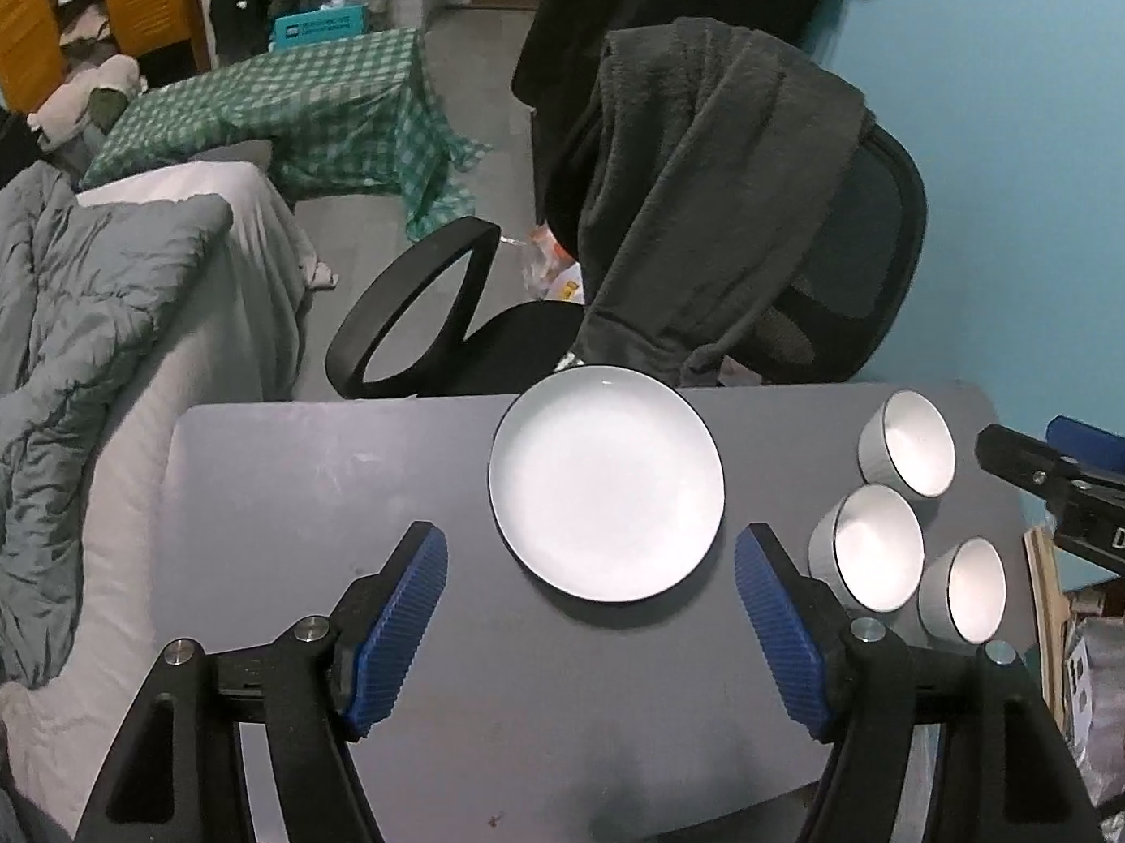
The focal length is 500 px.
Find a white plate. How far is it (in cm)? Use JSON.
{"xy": [605, 482], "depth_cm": 36.7}
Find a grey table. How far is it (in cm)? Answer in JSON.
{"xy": [332, 501], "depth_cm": 33.0}
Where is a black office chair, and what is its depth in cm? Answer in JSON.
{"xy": [827, 273], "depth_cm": 49.9}
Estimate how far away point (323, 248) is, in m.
1.192
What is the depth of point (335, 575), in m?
0.307
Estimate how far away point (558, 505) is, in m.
0.351
